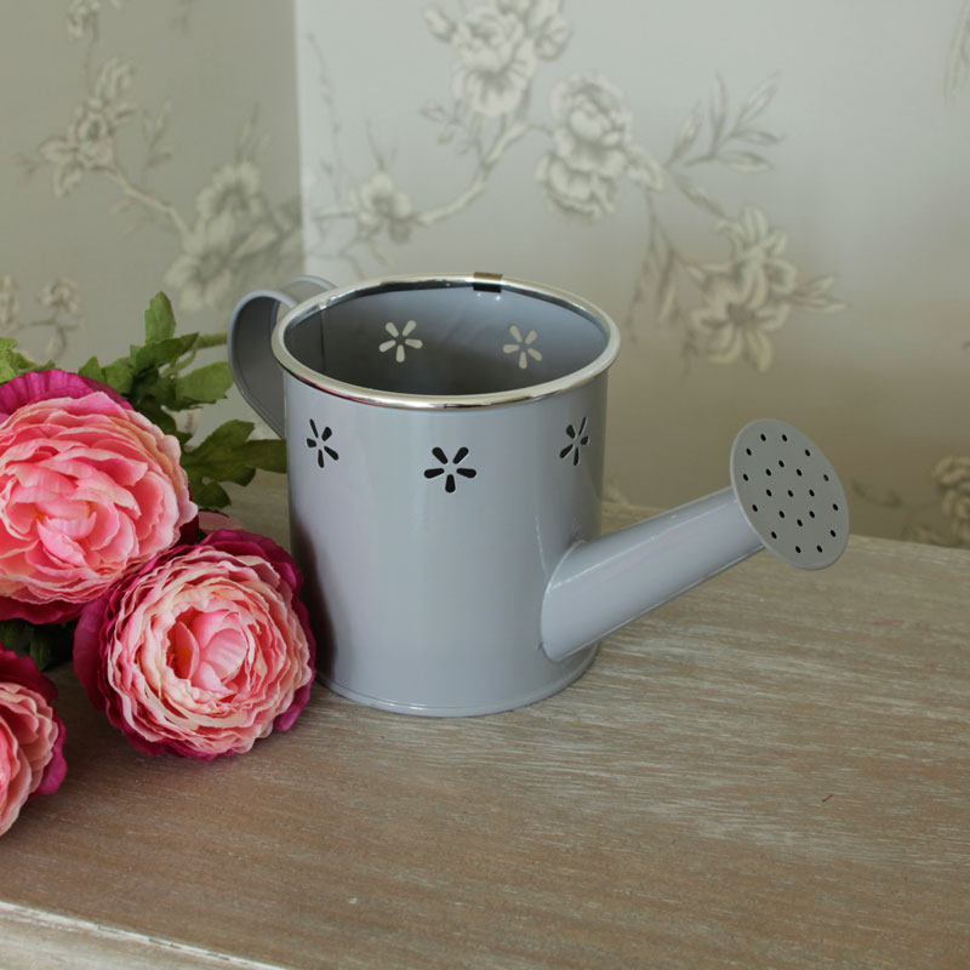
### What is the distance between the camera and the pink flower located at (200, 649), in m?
0.566 m

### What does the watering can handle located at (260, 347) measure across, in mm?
16 mm

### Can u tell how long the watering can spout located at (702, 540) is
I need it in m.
0.107 m

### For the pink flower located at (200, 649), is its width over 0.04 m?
yep

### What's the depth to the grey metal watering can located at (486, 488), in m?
0.574 m

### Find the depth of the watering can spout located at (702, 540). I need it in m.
0.570 m

